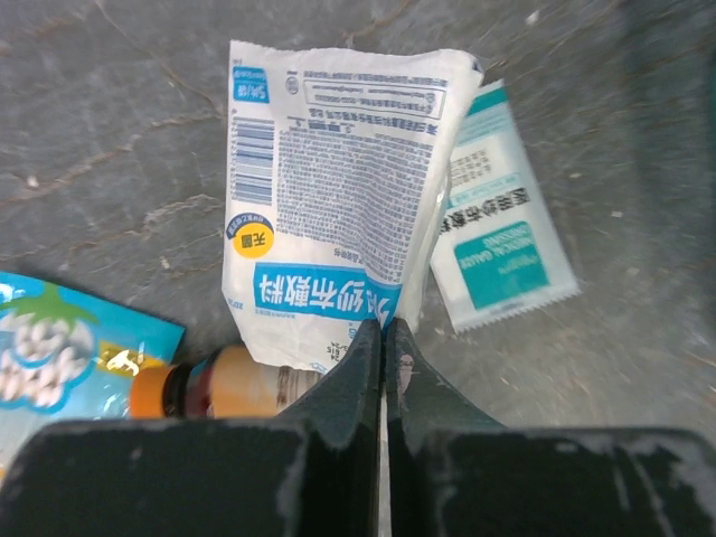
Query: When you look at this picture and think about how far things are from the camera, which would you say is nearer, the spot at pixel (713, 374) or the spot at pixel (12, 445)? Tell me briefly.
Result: The spot at pixel (713, 374) is the nearer one.
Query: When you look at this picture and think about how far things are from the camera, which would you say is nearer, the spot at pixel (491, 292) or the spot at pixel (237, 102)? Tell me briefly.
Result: The spot at pixel (237, 102) is the nearer one.
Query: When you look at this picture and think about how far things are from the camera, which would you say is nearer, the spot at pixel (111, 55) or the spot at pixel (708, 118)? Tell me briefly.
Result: The spot at pixel (708, 118) is the nearer one.
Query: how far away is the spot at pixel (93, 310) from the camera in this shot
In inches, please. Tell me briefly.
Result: It's about 9.7 inches away.
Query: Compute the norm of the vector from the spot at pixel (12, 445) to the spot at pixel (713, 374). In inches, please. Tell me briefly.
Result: roughly 13.1 inches
